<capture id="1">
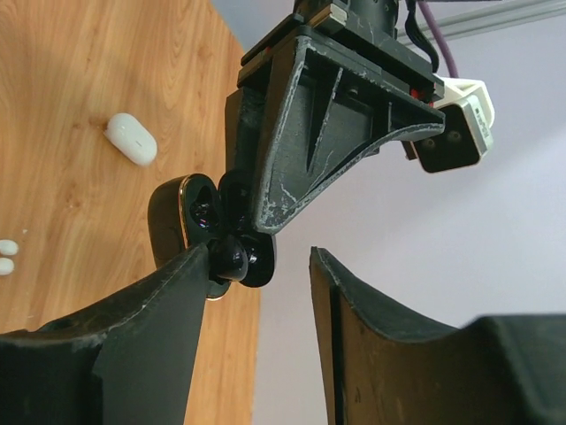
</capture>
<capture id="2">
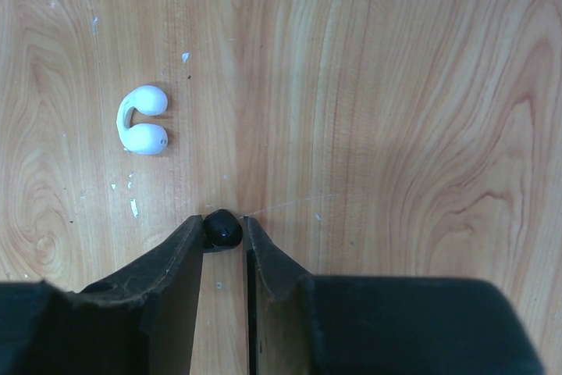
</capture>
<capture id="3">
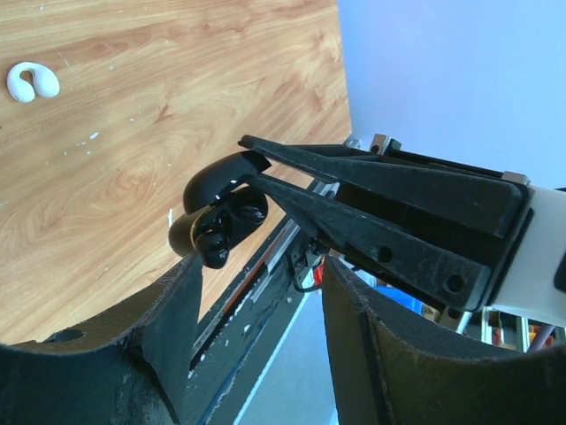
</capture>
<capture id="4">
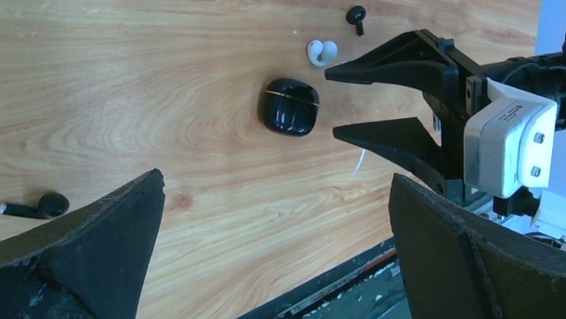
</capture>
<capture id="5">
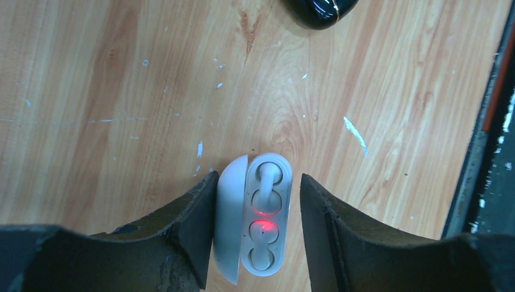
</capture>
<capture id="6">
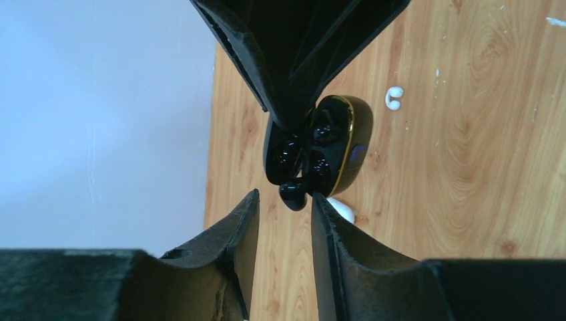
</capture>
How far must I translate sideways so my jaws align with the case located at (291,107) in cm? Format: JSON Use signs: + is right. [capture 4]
{"right_cm": 1.1}
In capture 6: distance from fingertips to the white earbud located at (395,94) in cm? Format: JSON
{"estimate_cm": 26.4}
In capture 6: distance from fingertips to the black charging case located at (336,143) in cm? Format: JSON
{"estimate_cm": 3.8}
